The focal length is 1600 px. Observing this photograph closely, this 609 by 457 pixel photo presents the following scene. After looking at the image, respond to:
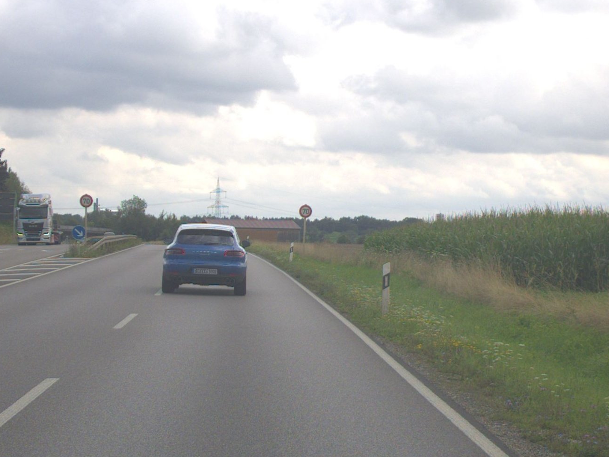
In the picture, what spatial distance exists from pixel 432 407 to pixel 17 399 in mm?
3637

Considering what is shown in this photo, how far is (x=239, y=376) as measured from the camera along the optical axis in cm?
1637

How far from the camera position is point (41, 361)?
1782 cm

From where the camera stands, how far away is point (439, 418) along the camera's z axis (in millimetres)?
13169

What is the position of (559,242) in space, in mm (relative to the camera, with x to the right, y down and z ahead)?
(6931, 361, 43735)

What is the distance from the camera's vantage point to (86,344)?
66.9 ft

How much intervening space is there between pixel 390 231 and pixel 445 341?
2012 inches

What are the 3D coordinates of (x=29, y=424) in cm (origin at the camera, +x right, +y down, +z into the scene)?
(-210, 148, 1218)

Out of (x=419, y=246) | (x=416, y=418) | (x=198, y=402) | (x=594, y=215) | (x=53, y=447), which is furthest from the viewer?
(x=419, y=246)

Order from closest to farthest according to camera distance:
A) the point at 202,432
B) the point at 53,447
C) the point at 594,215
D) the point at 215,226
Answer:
the point at 53,447 < the point at 202,432 < the point at 215,226 < the point at 594,215

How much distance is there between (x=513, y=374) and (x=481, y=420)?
138 inches

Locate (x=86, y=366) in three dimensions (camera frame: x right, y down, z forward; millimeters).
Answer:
(-2354, 1476, 17227)

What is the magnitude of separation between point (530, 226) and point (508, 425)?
39.3 metres

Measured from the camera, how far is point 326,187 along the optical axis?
7556 cm

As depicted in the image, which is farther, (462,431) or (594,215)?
(594,215)

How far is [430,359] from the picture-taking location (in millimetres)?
19794

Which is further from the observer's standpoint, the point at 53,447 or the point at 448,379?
the point at 448,379

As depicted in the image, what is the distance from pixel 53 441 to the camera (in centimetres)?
1126

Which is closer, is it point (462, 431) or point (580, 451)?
point (580, 451)

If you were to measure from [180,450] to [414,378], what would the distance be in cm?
595

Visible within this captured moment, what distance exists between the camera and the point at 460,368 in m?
17.9

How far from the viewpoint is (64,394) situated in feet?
47.1

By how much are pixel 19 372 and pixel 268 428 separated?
16.0 feet
